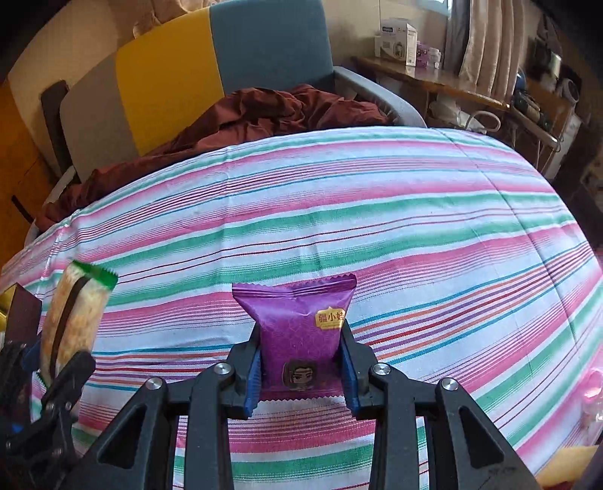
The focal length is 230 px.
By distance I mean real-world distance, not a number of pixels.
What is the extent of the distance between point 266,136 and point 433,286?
38.2cm

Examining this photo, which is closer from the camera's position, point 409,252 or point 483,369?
point 483,369

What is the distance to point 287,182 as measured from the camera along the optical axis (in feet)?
0.74

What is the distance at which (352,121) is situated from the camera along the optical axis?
1.231 ft

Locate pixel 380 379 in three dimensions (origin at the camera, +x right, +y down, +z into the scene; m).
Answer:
(0.028, 0.041, 0.071)

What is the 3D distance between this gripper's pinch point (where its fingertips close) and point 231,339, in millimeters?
50

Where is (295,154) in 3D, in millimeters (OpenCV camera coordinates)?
(-5, -130, 253)

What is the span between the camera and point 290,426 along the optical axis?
109 millimetres

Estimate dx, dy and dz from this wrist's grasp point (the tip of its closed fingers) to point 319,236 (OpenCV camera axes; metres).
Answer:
(0.014, -0.059, 0.055)

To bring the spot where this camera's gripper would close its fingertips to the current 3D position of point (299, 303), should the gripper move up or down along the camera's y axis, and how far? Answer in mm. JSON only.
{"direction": "up", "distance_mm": 20}

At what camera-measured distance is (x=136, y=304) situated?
161 millimetres

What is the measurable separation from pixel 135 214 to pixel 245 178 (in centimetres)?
14.6

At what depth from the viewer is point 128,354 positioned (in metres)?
0.14

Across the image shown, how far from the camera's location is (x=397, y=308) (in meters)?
0.14

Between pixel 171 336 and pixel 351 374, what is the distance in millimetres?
132

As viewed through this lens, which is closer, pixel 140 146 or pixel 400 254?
pixel 400 254

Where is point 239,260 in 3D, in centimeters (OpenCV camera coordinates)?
(-4.7, -0.3, 17.8)

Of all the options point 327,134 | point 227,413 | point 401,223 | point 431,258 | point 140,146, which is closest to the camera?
point 227,413

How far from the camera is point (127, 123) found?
0.54 m

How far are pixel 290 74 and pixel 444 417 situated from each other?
33.12 inches

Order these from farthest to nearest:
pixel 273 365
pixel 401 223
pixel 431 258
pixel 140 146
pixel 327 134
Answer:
pixel 140 146, pixel 327 134, pixel 401 223, pixel 431 258, pixel 273 365

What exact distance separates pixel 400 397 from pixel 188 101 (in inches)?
34.14

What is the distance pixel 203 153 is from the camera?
29.7 cm

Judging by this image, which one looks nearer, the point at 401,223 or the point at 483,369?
the point at 483,369

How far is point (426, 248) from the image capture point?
0.17 m

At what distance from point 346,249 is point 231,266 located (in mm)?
89

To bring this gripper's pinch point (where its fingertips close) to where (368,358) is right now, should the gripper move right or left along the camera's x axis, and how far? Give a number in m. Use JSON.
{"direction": "right", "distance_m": 0.026}
